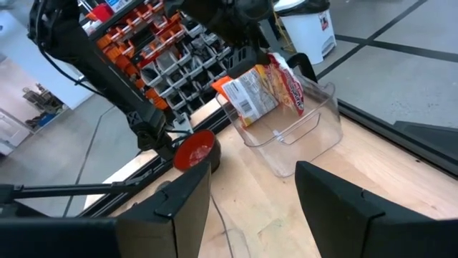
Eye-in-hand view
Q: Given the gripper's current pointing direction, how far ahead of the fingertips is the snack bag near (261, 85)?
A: Still 16.6 inches.
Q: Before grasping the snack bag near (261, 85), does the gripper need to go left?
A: no
